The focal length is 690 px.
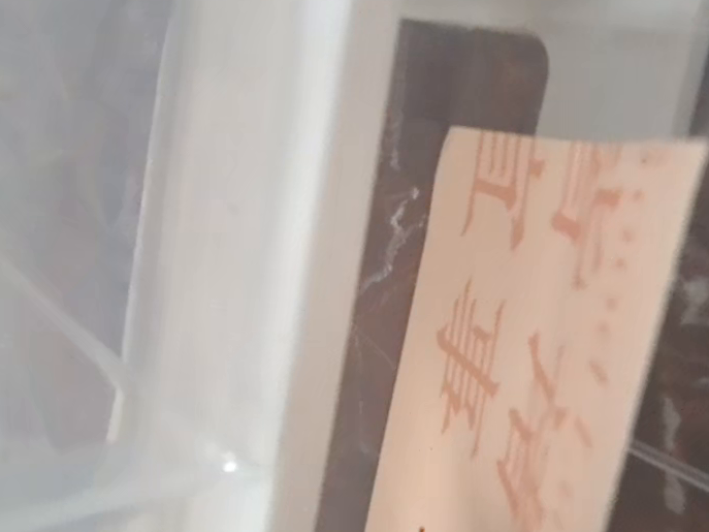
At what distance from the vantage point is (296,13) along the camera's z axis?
2.63 inches

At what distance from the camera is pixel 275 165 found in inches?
2.72

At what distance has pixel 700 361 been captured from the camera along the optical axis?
0.107 m

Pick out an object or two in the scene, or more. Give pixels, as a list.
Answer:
- peach postcard (539, 369)

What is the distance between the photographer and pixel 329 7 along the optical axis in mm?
65
